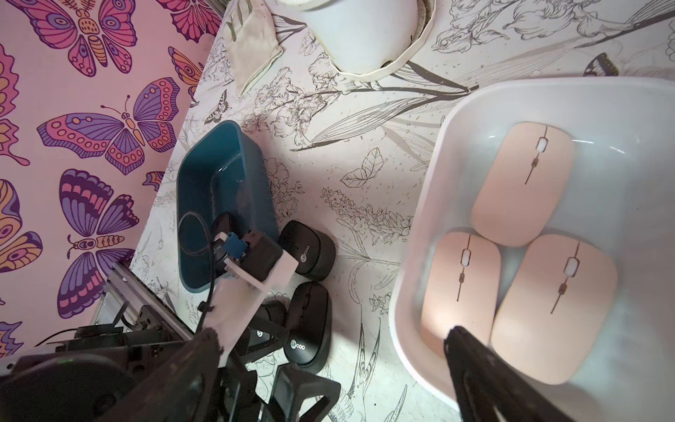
| the black mouse at column 310, row 309 left-right offset | Left: 1 in |
| viewer distance to the black mouse at column 310, row 309 | 11 in |
